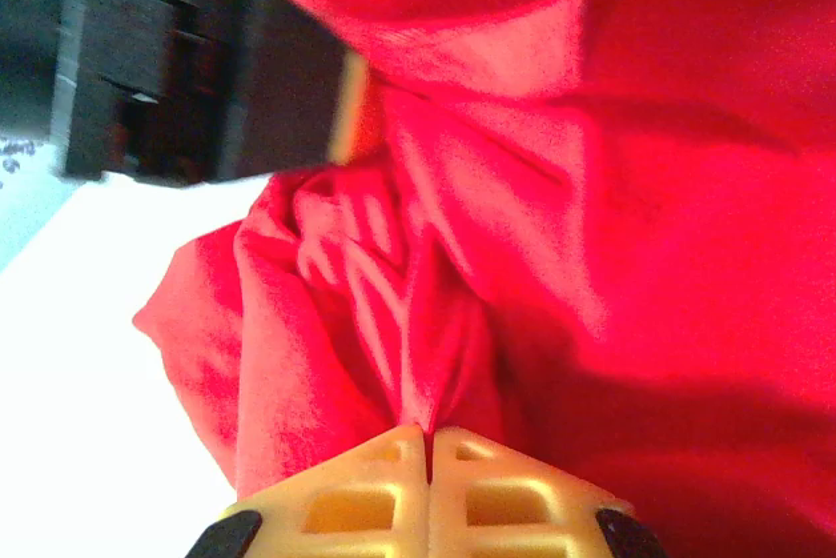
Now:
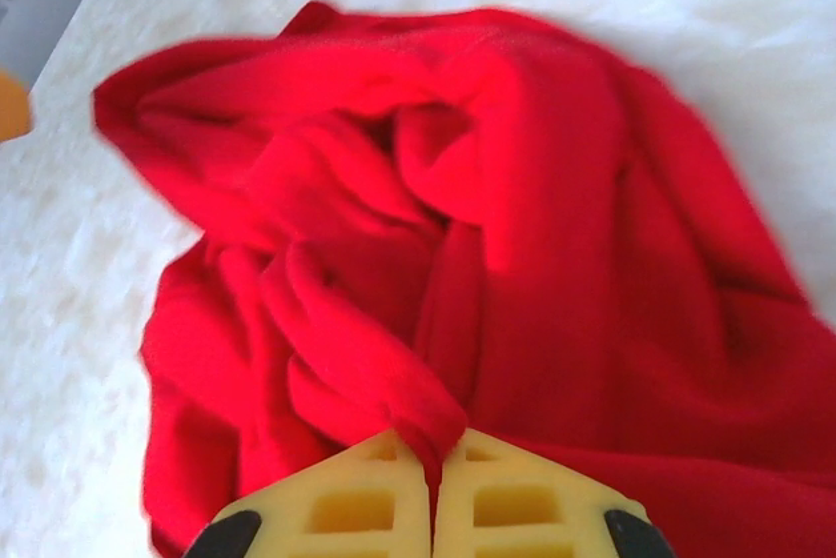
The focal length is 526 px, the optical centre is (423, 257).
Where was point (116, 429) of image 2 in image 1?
[170, 482]
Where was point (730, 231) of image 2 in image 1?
out of view
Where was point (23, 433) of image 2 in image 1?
[71, 454]
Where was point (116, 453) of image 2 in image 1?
[165, 511]
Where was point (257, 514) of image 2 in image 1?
on the gripper
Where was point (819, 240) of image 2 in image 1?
out of view
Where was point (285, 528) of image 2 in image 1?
on the gripper
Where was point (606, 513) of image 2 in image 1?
on the gripper
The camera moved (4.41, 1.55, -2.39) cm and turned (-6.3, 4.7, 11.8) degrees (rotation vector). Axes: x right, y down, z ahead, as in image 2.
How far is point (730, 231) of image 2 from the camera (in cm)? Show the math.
Same point in image 1: out of view, so can't triangulate
Depth ≈ 16.3 cm
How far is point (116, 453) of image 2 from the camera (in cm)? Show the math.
Same point in image 1: (165, 511)
Lens distortion: small
With the camera's turn undone = (165, 511) rotated by (6.3, -4.7, -11.8) degrees = (177, 502)
Parallax in x = 177 - 116 = 61 px
Pixels from centre = 177 - 423 = -246 px
Depth = (focal length × move right - pixels from centre × move ahead) / parallax = (526 × 4.41 - (-246) × (-2.39)) / 61 = (2319.66 - 587.94) / 61 = 1731.72 / 61 = 28.4 cm
